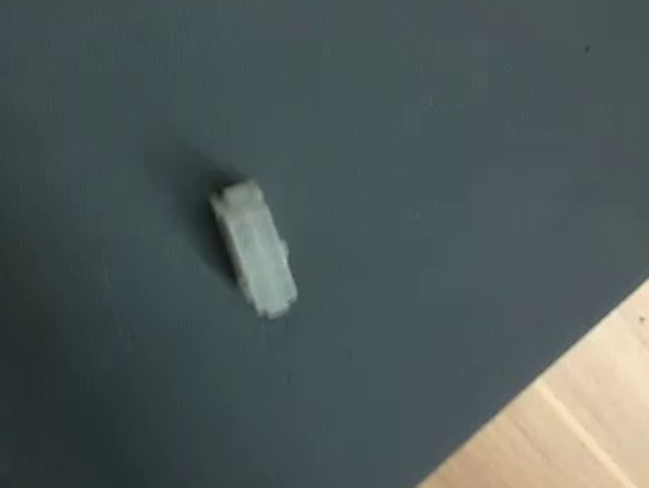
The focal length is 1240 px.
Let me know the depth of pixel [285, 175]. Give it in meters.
0.301m

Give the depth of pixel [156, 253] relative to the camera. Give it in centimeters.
29.9cm

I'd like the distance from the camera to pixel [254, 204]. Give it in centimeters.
28.2cm

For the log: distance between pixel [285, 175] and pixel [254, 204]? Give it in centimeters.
2.2cm

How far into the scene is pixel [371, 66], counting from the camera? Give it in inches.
11.8in

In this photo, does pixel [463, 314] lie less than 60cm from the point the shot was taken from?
yes

